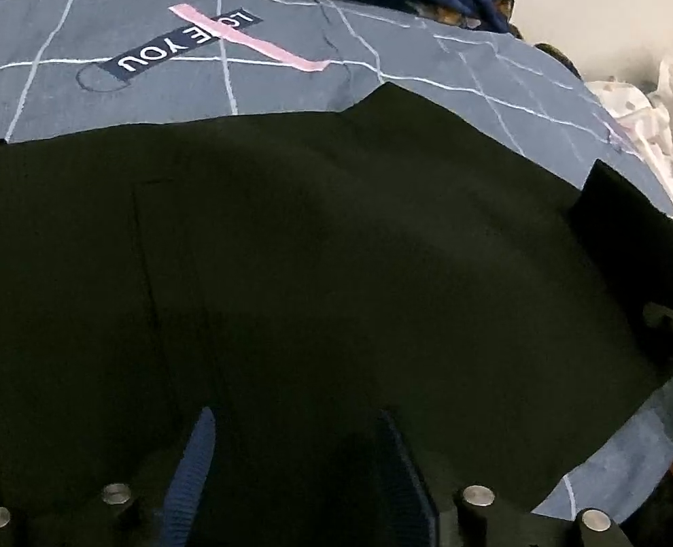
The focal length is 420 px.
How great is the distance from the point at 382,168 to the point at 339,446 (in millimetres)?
139

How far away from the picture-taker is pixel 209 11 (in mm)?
273

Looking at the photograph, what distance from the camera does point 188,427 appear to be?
0.096 meters

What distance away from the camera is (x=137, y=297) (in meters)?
0.121

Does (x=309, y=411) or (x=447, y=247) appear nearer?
(x=309, y=411)

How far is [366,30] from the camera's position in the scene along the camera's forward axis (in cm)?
34.7

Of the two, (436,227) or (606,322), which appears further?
(606,322)

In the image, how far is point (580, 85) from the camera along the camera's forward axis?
0.632 metres

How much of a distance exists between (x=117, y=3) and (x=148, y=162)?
22.0 cm

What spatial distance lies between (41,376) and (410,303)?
0.134 m

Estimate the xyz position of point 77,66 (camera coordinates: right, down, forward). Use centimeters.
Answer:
(-15.2, -13.0, 19.6)

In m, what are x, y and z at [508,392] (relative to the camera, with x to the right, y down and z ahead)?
(0.074, 0.049, 0.163)

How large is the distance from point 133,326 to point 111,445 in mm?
37

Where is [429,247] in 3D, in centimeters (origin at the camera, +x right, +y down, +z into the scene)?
(4.2, -1.2, 18.4)

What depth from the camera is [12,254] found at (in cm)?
10.7

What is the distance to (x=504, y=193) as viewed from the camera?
0.246 meters

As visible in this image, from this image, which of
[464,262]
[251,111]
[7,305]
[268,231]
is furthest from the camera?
[251,111]

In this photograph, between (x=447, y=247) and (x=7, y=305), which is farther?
(x=447, y=247)

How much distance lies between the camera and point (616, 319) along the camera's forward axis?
0.782 ft

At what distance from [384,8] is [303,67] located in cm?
22.5

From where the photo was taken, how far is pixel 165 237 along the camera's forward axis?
134 mm

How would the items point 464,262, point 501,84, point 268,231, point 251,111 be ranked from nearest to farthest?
point 268,231, point 464,262, point 251,111, point 501,84

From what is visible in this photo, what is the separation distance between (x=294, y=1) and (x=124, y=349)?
360 millimetres
